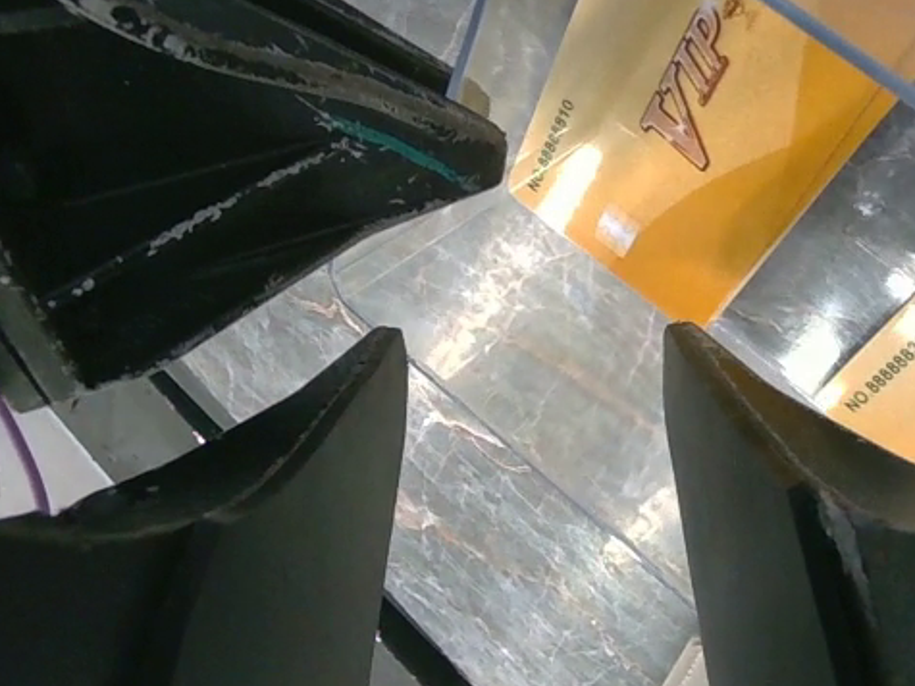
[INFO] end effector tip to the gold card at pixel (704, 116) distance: 0.053 m
